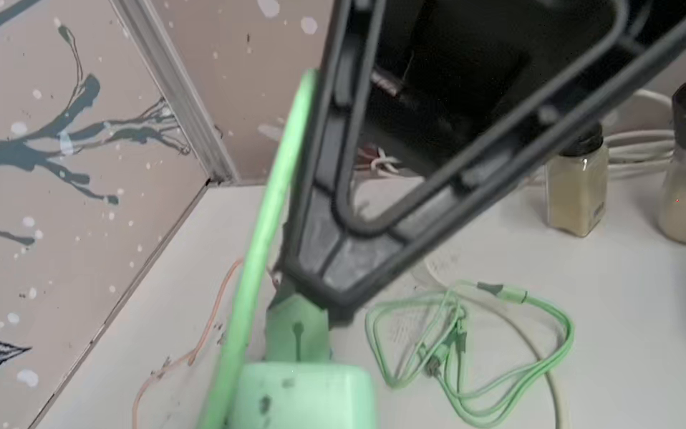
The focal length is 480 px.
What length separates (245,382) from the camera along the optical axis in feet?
0.255

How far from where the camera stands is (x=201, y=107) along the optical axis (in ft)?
2.755

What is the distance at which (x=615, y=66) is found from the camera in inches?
3.38

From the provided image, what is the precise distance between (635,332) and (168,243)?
2.139 feet

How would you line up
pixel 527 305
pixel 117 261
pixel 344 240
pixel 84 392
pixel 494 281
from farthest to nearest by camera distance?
pixel 117 261 > pixel 84 392 > pixel 494 281 > pixel 527 305 > pixel 344 240

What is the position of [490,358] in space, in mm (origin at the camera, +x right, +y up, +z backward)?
(132, -125, -447)

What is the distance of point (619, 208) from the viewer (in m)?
0.535

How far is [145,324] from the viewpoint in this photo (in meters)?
0.631

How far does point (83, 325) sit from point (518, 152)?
2.374 ft

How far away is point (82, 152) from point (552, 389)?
654 millimetres

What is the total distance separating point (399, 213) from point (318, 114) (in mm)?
21

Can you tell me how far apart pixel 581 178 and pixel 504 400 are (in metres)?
0.208

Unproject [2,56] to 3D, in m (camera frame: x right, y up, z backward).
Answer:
(-0.429, 0.184, -0.585)

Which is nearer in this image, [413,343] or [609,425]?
[609,425]

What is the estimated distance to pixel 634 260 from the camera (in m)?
0.484

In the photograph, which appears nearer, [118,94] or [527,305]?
[527,305]

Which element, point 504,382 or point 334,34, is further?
point 504,382

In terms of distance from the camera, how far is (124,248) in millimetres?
733

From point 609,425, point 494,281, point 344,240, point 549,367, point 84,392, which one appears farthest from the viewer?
point 84,392

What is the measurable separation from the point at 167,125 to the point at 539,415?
692 millimetres

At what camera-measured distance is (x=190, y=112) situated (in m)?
0.837

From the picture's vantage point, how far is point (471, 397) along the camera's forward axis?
16.65 inches

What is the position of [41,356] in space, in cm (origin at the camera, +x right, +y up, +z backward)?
(-41.0, -18.0, -60.4)
